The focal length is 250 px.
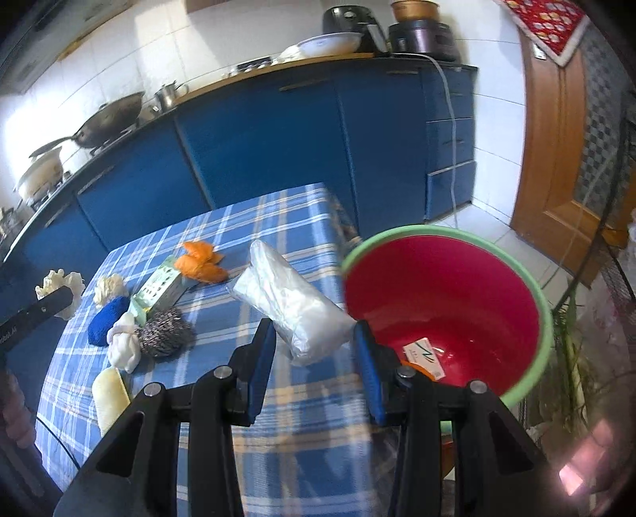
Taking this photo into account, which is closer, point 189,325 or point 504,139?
point 189,325

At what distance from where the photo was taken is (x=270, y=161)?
656 mm

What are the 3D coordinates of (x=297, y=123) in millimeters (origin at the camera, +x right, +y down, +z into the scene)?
(-52, -402, 620)

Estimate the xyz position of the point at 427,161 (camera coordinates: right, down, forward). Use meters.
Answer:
(0.474, -0.432, 0.892)

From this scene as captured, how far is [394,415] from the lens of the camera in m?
0.06

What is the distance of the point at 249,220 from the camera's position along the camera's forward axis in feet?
1.21

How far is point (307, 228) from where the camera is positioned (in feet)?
1.02

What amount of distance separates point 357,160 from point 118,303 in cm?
77.6

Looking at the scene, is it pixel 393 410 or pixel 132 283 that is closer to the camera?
pixel 393 410

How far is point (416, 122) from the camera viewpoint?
763 mm

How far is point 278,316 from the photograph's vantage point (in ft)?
0.37

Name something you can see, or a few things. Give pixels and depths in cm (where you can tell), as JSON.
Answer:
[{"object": "yellow sponge", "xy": [109, 398]}, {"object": "white cloth", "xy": [125, 346], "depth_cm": 17.4}, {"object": "steel scourer", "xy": [167, 334], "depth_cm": 18.9}, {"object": "rolled clear plastic bag", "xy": [290, 306]}, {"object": "tissue ball", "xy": [109, 286], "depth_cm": 26.2}, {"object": "green box", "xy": [163, 288], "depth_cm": 24.9}]

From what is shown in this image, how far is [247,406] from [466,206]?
1447 millimetres

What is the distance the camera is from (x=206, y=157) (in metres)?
0.57

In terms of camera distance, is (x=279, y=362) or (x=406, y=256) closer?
(x=279, y=362)

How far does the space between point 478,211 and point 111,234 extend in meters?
1.64

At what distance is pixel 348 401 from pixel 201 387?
11.3 centimetres

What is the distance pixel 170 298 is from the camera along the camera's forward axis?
253mm
